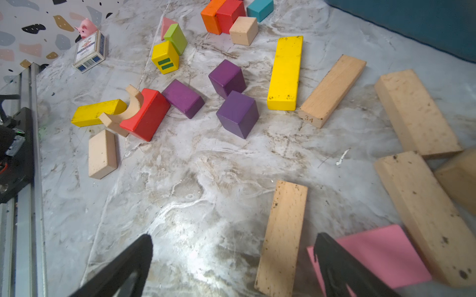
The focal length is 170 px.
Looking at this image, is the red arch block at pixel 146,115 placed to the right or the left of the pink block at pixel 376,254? left
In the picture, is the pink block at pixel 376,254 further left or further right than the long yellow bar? right
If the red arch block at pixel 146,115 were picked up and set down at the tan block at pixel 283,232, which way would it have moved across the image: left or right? right
